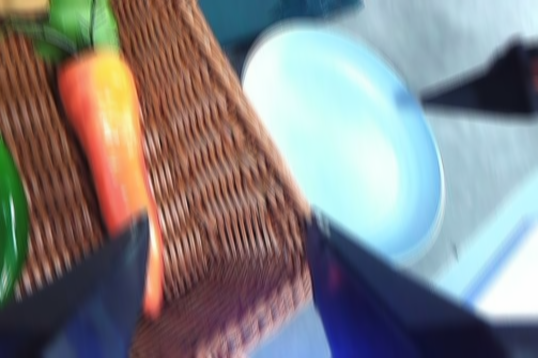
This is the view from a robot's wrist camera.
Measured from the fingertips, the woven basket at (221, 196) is 16.0cm away.
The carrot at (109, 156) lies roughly 13.6cm from the fingertips.
